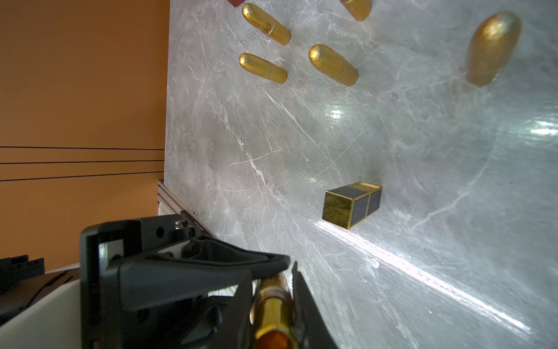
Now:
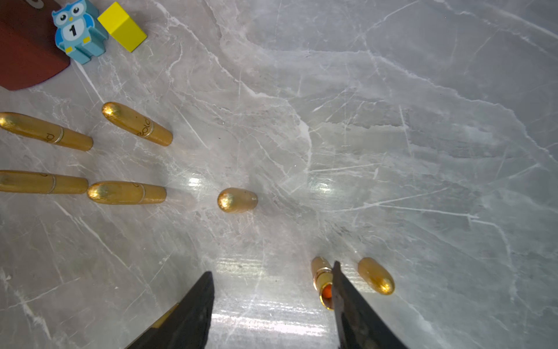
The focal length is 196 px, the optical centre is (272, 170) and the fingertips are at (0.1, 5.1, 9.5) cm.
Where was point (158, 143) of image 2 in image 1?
[354, 18]
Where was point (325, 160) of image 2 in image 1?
out of view
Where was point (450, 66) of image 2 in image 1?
out of view
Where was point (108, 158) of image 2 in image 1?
[303, 48]
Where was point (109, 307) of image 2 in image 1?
[301, 173]
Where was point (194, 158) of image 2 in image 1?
[398, 27]
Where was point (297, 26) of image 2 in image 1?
out of view
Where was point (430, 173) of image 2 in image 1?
out of view
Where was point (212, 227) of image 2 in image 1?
[413, 110]
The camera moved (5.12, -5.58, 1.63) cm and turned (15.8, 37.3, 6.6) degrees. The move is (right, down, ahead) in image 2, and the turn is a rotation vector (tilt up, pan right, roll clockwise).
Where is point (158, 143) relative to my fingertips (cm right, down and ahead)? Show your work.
In image 1: (354, 18)
Lens distortion: small, but non-square pixels can throw off triangulation
Depth ≈ 21.8 cm
Right of the camera ≈ -12.7 cm
Down from the camera ≈ -2.8 cm
Offset = (right, down, depth) - fingertips = (-12.7, -2.8, 21.8) - (0.1, 5.1, 9.5) = (-12.8, -7.9, 12.3) cm
Between the fingers? no
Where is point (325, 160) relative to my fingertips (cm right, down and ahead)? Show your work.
In image 1: out of view, so can't triangulate
Depth ≈ 20.2 cm
Right of the camera = (x - centre x) * depth / focal length = (325 - 272) * 20.2 / 196 = 5.5 cm
Down from the camera = (y - centre y) * depth / focal length = (160 - 170) * 20.2 / 196 = -1.0 cm
Offset = (right, down, depth) - fingertips = (5.5, -1.0, 20.2) - (0.1, 5.1, 9.5) = (5.4, -6.1, 10.7) cm
Between the fingers? no
